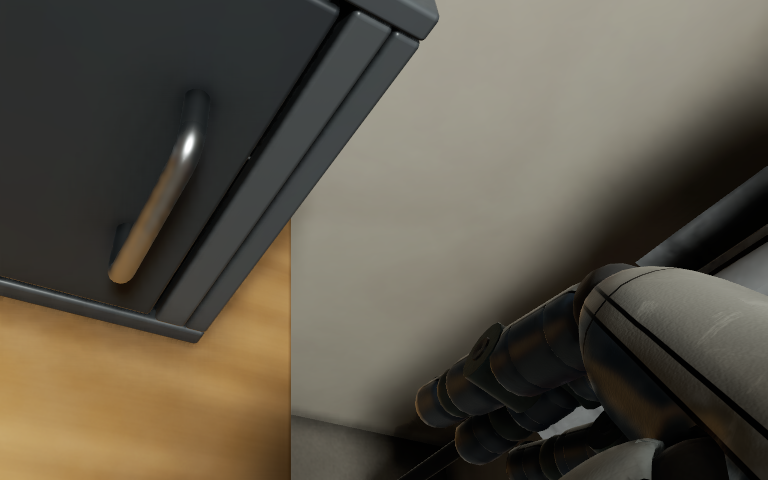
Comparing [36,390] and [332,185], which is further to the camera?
[332,185]

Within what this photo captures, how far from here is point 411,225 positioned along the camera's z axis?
98.1 cm

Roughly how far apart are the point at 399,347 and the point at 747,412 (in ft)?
3.778

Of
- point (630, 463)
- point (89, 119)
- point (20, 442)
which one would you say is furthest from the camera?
point (20, 442)

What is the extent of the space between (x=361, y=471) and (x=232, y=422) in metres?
0.981

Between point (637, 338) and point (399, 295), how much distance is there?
1.004 meters

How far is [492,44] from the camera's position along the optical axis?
2.530 feet

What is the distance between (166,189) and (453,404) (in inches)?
7.04

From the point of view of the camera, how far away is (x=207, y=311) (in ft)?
1.439

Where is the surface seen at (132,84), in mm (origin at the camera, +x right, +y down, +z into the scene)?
(-112, -69, 310)

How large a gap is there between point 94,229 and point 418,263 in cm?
70.2

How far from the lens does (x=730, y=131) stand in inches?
35.47

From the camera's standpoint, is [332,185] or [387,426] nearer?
[332,185]

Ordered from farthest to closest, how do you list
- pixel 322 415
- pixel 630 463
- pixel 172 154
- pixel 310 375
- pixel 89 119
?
pixel 322 415
pixel 310 375
pixel 89 119
pixel 172 154
pixel 630 463

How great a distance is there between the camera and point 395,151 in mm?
875

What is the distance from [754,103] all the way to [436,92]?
0.406 metres

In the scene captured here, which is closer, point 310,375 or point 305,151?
point 305,151

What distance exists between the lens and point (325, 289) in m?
1.072

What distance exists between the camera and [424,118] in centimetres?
84.0

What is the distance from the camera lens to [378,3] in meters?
0.291

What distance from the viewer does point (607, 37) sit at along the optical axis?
778mm

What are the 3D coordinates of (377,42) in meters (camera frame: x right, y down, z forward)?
(-0.003, -0.087, 0.305)

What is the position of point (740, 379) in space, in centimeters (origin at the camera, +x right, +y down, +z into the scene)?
(4.0, 1.6, 7.8)
